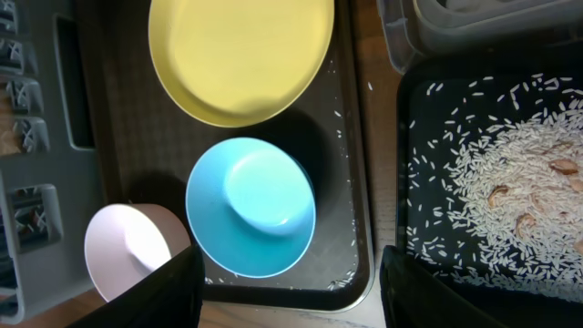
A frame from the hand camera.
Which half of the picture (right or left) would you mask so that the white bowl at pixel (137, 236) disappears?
Left
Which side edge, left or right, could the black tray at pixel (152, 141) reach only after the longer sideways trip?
Right
